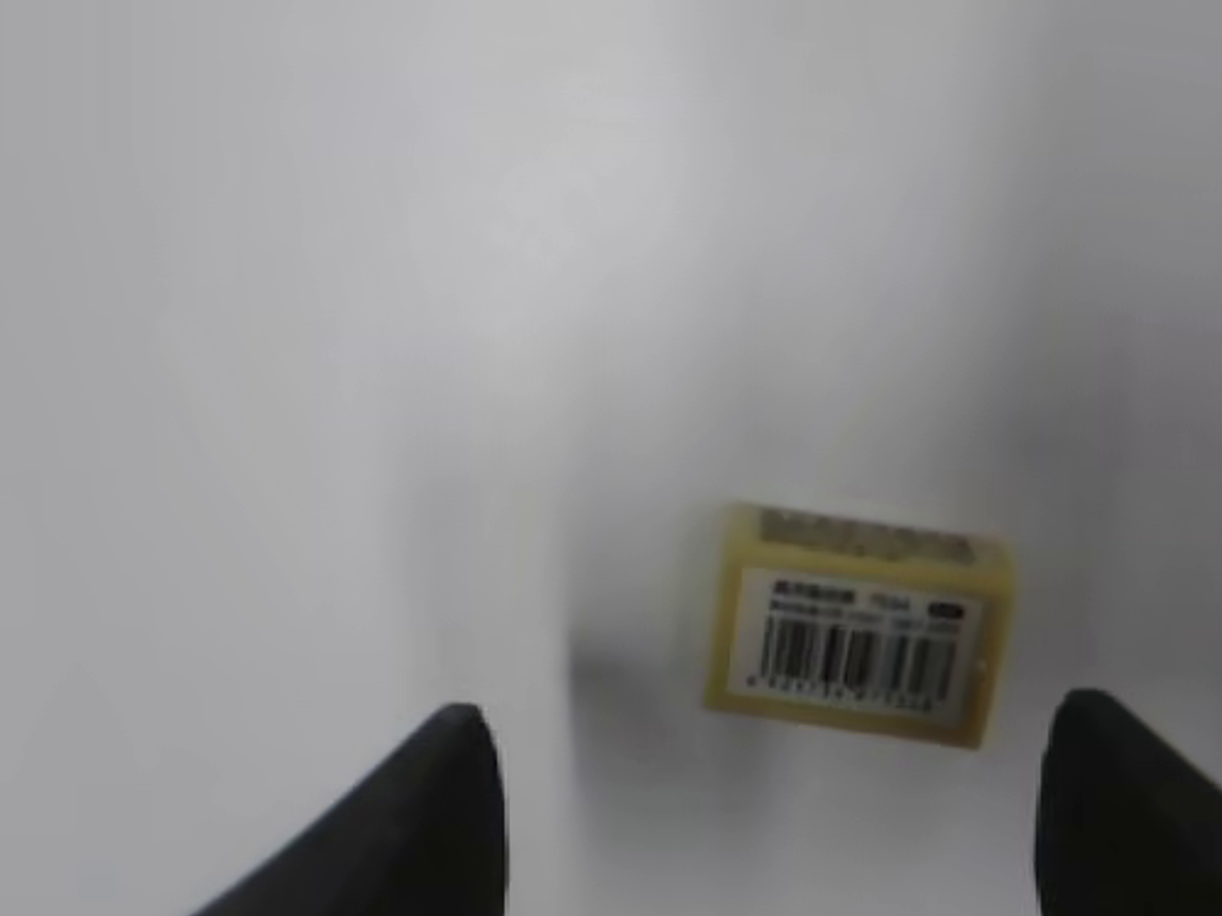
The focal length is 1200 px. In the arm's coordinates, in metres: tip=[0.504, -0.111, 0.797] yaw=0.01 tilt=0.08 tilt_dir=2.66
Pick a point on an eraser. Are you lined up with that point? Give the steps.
Eraser: at (853, 640)
Going straight down, the gripper lands at: (783, 737)
Gap right in the picture ≈ 0.007 m
Gap up in the picture ≈ 0.012 m
Picture right, in the arm's axes = (cos(yaw), sin(yaw)) = (cos(0.01), sin(0.01)) = (1.000, 0.010)
Picture up, in the arm's axes = (-sin(yaw), cos(yaw)) = (-0.010, 1.000)
Move = gap right × picture right + gap up × picture up = 0.007 × (1.000, 0.010) + 0.012 × (-0.010, 1.000) = (0.007, 0.012) m
Goal = tip + move = (0.504, -0.111) + (0.007, 0.012) = (0.511, -0.099) m
Length of the move = √(0.007² + 0.012²) = 0.014 m
Lined up (within 0.02 m)? 0.014 < 0.02, so yes
